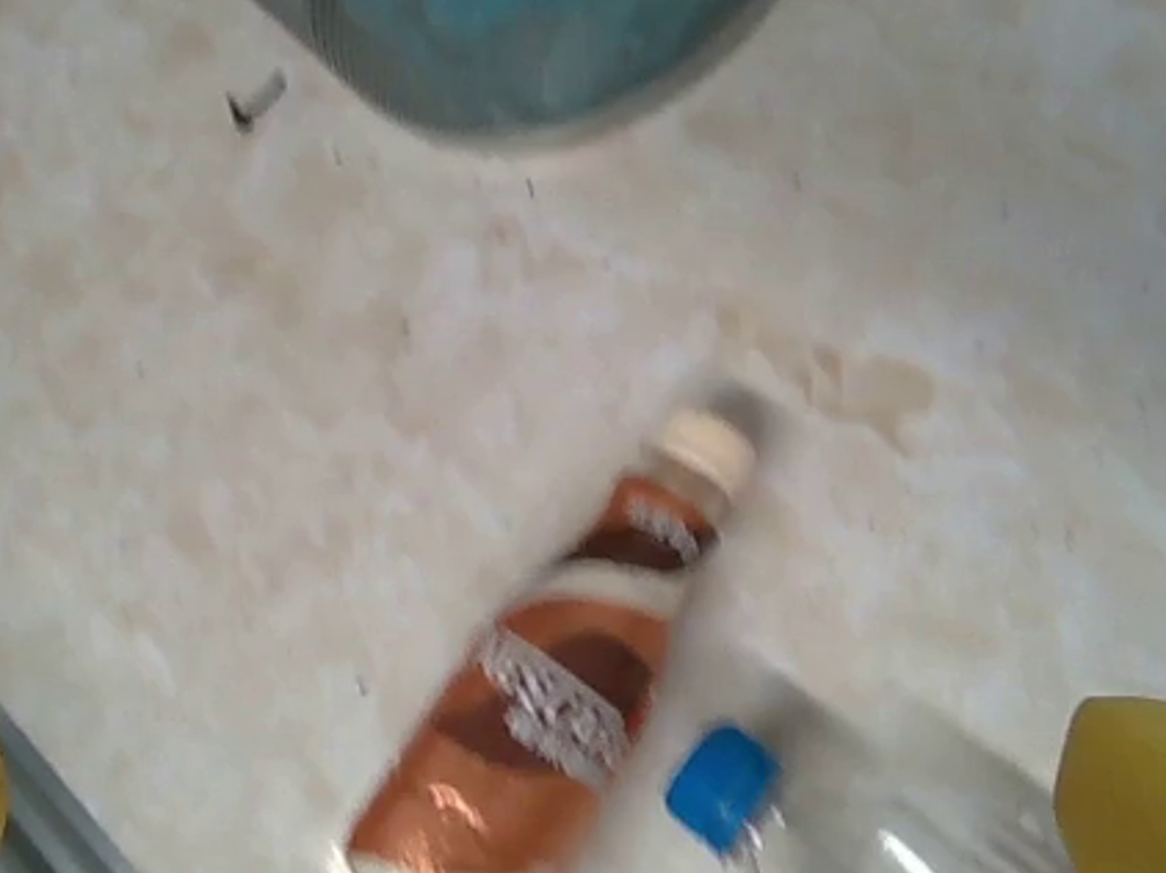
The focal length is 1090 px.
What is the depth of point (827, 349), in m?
0.35
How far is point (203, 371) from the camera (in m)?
0.44
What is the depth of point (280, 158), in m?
0.46
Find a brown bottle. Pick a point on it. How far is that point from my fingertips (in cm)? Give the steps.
Where the fingertips would meet: pixel (530, 753), depth ≈ 9.3 cm
Brown bottle: pixel (487, 802), depth ≈ 28.4 cm
Forward = object depth - fingertip depth = 28.4 - 9.3 = 19.1 cm
Right of the fingertips ≈ -1.0 cm
Down from the fingertips ≈ 8.5 cm
Total distance = √(forward² + right² + down²) = √(19.1² + (-1.0)² + 8.5²) = 20.9 cm
